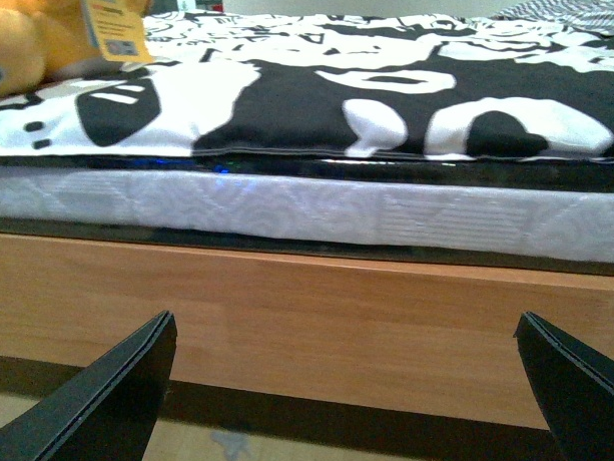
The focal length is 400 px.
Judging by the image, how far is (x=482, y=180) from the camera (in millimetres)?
255

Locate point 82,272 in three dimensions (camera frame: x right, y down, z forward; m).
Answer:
(-0.191, 0.036, 0.339)

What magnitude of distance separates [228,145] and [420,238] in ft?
0.489

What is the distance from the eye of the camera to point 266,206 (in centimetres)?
29.1

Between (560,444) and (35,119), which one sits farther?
(35,119)

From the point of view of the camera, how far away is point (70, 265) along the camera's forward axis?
0.338 m

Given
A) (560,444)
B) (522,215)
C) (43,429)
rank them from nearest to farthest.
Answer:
1. (43,429)
2. (560,444)
3. (522,215)

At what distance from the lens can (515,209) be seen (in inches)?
10.21

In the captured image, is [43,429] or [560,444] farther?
[560,444]

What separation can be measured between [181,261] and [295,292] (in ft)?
0.304

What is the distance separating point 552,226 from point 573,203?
1.9 centimetres

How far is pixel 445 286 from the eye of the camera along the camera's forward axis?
280mm

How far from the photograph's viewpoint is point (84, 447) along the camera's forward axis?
65 millimetres

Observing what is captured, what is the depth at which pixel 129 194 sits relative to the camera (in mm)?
306

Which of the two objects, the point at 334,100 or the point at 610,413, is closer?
the point at 610,413

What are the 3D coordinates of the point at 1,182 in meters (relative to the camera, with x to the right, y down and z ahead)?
(-0.246, -0.038, 0.322)

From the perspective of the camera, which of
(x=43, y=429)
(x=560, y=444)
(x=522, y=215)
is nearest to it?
(x=43, y=429)

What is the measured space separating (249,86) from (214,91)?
28mm

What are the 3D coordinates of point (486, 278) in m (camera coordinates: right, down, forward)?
(0.124, 0.033, 0.273)

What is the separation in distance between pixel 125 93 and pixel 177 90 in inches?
1.72

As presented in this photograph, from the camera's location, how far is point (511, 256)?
27.7 centimetres

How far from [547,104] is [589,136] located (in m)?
0.047

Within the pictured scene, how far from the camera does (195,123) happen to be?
0.938 feet
